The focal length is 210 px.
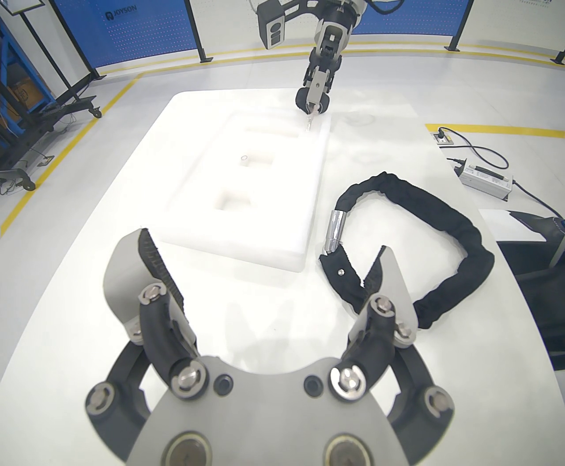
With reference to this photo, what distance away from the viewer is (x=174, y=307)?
8.5 centimetres

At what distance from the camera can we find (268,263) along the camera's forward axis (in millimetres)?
257

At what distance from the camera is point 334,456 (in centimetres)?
4.6

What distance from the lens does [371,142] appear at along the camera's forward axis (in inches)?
15.74

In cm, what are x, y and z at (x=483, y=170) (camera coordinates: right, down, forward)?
(114.9, -36.2, 106.0)

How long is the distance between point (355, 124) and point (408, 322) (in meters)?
0.468

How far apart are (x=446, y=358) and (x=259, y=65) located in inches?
116.85

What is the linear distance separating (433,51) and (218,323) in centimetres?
363.8

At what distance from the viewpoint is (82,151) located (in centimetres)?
162.0

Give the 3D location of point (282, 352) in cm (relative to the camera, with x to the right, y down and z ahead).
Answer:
(1.2, 11.5, 20.7)

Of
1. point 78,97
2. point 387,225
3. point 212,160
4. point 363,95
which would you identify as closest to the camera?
point 387,225

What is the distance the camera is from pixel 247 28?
2.244 metres

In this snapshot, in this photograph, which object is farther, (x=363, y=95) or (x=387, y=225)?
(x=363, y=95)

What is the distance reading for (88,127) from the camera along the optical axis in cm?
184.8

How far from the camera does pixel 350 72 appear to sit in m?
2.029

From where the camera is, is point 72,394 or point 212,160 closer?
point 72,394

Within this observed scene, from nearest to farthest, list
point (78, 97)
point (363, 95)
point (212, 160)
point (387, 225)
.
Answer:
point (387, 225) < point (212, 160) < point (363, 95) < point (78, 97)

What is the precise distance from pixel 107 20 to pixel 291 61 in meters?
2.202

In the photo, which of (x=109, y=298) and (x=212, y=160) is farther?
(x=212, y=160)

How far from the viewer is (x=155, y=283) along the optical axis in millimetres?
88

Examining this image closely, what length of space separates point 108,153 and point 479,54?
13.450 ft

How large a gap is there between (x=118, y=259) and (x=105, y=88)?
353.5 centimetres

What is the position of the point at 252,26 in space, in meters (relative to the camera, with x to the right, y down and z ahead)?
(-0.203, -2.356, 2.219)
